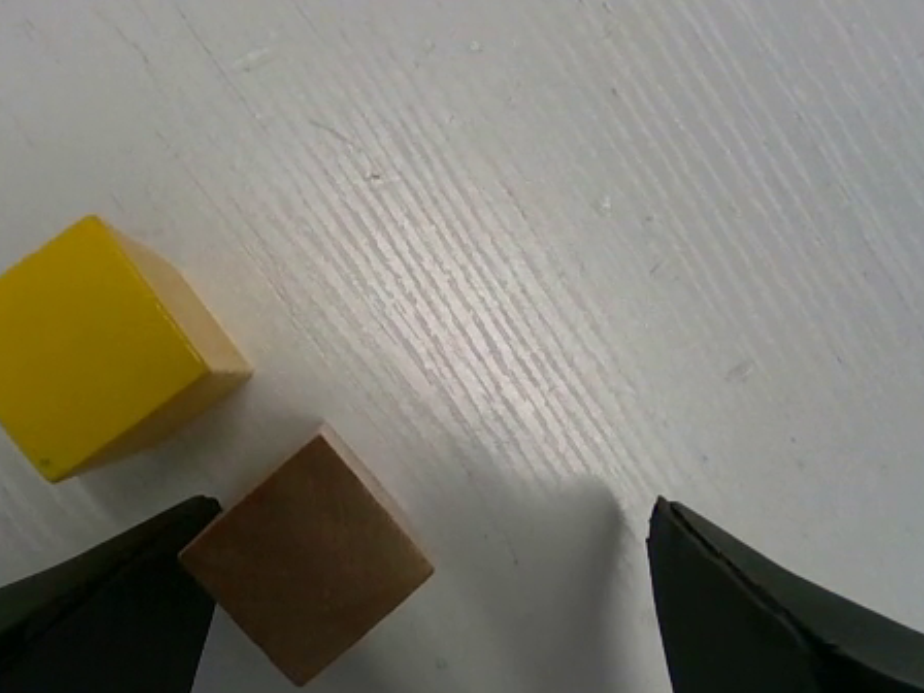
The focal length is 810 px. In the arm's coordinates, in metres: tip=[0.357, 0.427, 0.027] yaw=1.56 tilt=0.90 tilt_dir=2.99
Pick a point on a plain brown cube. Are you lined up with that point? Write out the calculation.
Plain brown cube: pixel (312, 551)
Spot straight below the gripper: (429, 516)
Error right in the picture ≈ -0.022 m
Error up in the picture ≈ 0.001 m
Picture right, in the arm's axes = (cos(yaw), sin(yaw)) = (cos(1.56), sin(1.56)) = (0.011, 1.000)
Picture up, in the arm's axes = (-sin(yaw), cos(yaw)) = (-1.000, 0.011)
Move = error right × picture right + error up × picture up = -0.022 × (0.011, 1.000) + 0.001 × (-1.000, 0.011) = (-0.001, -0.022) m
Target = tip + move = (0.357, 0.427) + (-0.001, -0.022) = (0.356, 0.405) m
Distance to move = √((-0.001)² + (-0.022)²) = 0.022 m
Lined up (within 0.02 m)? 0.022 ≥ 0.02, so no
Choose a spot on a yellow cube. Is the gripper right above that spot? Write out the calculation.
Yellow cube: pixel (87, 349)
Spot straight below the gripper: (429, 516)
Error right in the picture ≈ -0.049 m
Error up in the picture ≈ 0.026 m
Picture right, in the arm's axes = (cos(yaw), sin(yaw)) = (cos(1.56), sin(1.56)) = (0.011, 1.000)
Picture up, in the arm's axes = (-sin(yaw), cos(yaw)) = (-1.000, 0.011)
Move = error right × picture right + error up × picture up = -0.049 × (0.011, 1.000) + 0.026 × (-1.000, 0.011) = (-0.027, -0.049) m
Target = tip + move = (0.357, 0.427) + (-0.027, -0.049) = (0.330, 0.378) m
Distance to move = √((-0.027)² + (-0.049)²) = 0.056 m
Lined up (within 0.02 m)? 0.056 ≥ 0.02, so no
